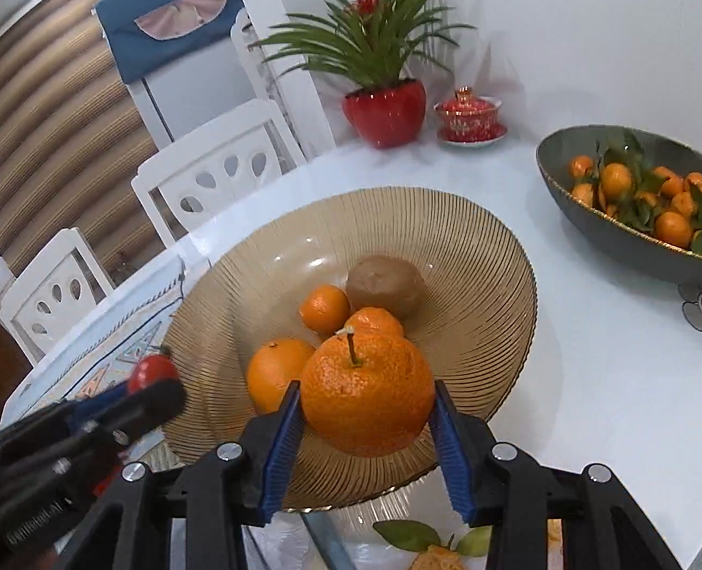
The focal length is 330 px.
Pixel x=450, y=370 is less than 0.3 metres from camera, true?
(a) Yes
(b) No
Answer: (a) Yes
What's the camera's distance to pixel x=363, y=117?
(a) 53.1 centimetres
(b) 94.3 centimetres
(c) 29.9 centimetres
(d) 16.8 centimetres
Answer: (a) 53.1 centimetres
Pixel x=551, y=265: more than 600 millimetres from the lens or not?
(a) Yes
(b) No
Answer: (b) No
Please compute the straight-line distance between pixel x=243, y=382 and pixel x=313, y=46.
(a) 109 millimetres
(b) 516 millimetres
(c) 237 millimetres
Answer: (b) 516 millimetres
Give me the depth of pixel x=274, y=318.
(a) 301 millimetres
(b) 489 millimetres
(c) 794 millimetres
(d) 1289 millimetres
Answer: (a) 301 millimetres
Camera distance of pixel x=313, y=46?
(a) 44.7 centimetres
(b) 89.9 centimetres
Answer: (a) 44.7 centimetres
